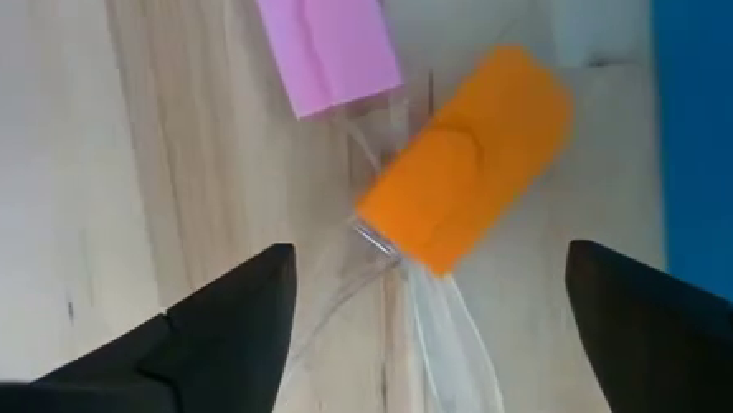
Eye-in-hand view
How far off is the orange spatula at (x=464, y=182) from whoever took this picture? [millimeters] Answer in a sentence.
I'd estimate 139 millimeters.
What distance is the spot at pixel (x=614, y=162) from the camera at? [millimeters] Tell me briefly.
Roughly 150 millimeters from the viewpoint.
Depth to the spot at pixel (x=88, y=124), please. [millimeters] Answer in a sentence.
The depth is 150 millimeters.
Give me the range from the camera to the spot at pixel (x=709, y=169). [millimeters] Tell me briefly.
About 151 millimeters from the camera.
